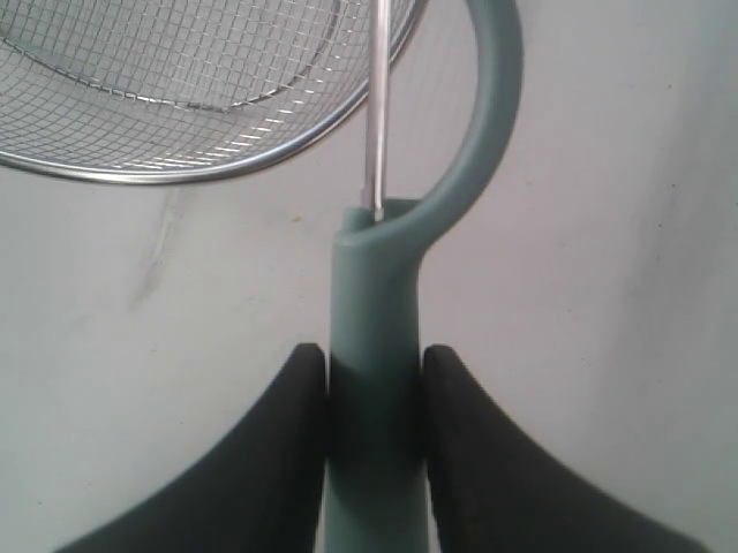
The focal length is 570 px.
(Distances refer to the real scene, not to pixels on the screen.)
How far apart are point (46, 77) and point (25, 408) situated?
0.541 feet

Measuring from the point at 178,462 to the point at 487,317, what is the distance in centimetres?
16.4

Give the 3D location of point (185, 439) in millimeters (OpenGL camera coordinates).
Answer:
(-88, -91, -276)

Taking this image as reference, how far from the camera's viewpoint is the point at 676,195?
252 mm

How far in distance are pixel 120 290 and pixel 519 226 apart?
0.194 meters

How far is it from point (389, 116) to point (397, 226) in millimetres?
171

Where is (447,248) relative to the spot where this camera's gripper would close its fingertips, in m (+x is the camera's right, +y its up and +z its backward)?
(0.036, 0.035, -0.144)

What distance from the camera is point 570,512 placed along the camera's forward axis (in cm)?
6.3

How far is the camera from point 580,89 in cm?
25.8

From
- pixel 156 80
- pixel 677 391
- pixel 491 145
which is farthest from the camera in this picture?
pixel 156 80

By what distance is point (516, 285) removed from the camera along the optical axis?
260mm

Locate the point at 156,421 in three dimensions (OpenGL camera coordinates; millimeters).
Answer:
(-102, -83, -278)

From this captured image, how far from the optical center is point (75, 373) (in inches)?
11.17

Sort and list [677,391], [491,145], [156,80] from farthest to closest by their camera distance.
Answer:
[156,80], [677,391], [491,145]

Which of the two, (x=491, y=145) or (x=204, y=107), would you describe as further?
(x=204, y=107)

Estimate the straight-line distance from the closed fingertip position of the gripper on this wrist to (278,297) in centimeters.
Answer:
15.9

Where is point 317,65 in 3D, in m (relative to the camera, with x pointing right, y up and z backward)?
(-0.023, 0.088, -0.269)

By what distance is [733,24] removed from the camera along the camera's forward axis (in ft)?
0.820

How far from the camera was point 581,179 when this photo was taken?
25.7cm

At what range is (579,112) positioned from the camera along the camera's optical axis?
257 millimetres

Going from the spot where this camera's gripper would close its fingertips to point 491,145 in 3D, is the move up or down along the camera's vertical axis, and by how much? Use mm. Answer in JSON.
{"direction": "up", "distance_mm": 54}

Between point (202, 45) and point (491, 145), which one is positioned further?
point (202, 45)

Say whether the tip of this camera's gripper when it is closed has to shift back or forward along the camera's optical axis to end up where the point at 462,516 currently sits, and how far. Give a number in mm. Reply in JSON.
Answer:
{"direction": "back", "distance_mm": 46}

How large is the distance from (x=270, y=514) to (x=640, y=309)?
0.228 meters

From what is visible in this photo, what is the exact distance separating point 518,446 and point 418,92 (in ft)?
0.695

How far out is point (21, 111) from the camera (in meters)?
0.286

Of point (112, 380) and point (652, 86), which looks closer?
point (652, 86)
